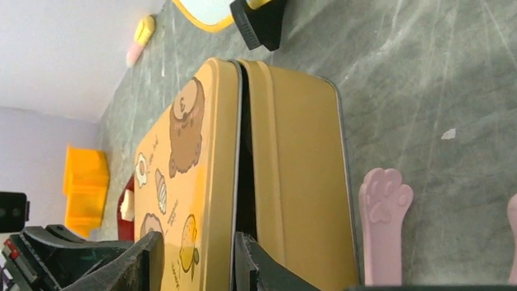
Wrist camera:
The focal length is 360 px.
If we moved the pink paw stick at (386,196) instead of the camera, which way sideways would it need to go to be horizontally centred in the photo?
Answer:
left
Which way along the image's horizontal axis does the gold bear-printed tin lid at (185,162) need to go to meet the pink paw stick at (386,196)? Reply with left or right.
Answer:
right
